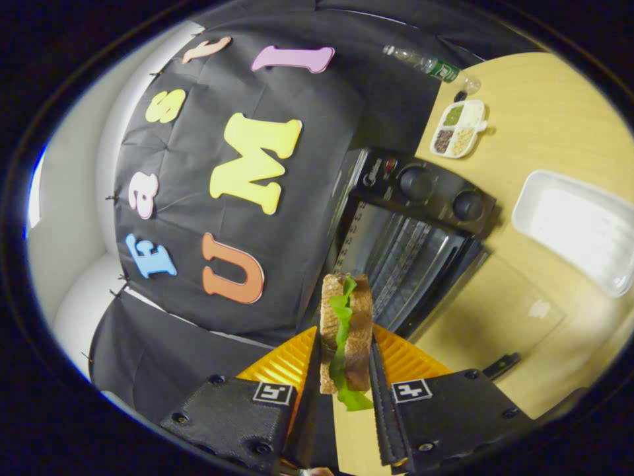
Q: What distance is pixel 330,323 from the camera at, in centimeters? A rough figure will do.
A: 12 cm
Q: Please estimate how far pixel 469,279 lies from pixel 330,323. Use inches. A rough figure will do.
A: 9 in
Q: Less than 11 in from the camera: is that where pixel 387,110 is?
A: Nope
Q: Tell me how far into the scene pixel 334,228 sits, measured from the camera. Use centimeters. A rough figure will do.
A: 23 cm
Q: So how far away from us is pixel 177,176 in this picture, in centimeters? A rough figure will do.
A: 68 cm
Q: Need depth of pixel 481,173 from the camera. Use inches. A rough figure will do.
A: 10 in
